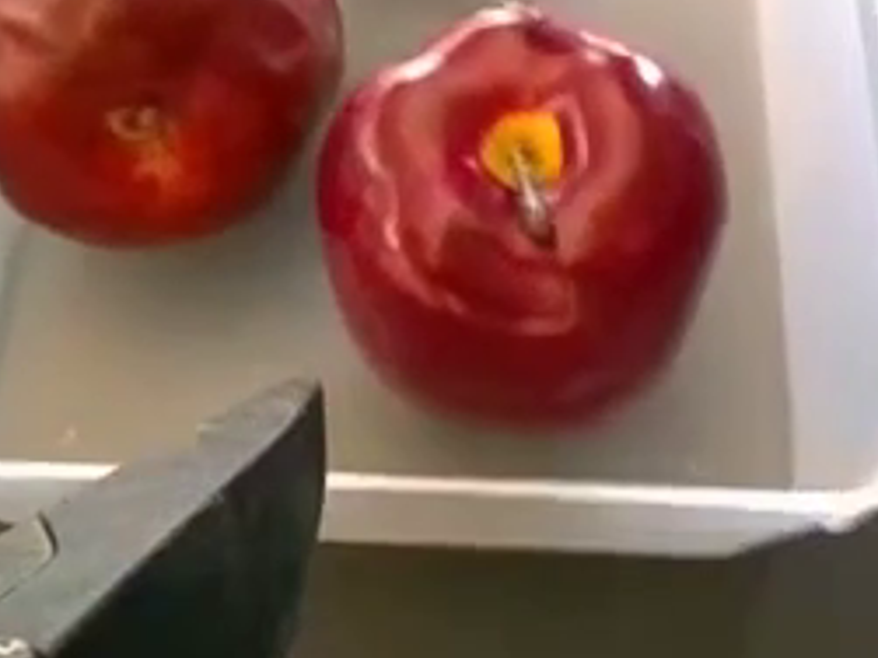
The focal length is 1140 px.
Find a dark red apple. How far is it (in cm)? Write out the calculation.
Position in the image: (522, 197)
Opposite edges: (323, 141), (698, 297)
Span in the image = √((698 - 323)² + (297 - 141)²) = 406 px
Actual span ≈ 6.7 cm
Distance from the camera = focal length · actual span / span in the image = 1140 · 6.7 / 406 = 18.8 cm
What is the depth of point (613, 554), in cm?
22.1
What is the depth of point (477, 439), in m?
0.23
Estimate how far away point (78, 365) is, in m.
0.24
